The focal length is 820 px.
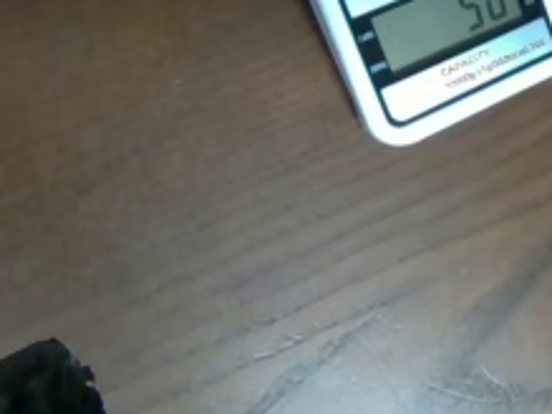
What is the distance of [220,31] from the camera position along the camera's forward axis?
27.0 cm

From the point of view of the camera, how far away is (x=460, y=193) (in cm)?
28.4

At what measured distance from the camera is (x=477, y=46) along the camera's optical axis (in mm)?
264

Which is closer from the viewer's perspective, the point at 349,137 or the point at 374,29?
the point at 374,29

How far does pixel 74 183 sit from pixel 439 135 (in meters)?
0.116

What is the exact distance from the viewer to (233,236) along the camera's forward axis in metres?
0.275

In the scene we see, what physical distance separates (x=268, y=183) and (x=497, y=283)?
0.290 feet

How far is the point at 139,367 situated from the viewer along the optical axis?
0.274 meters

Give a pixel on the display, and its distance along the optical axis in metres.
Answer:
(460, 11), 0.261 metres

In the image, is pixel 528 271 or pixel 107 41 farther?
pixel 528 271

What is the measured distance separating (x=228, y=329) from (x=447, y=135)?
0.096 meters

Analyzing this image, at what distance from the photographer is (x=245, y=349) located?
0.278 meters

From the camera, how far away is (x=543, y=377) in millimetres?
293

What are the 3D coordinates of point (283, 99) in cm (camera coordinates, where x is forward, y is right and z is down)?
(27.4, 0.3, -3.5)

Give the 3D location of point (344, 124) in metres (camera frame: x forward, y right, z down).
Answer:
(0.278, 0.023, -0.027)

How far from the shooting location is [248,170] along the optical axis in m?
0.274
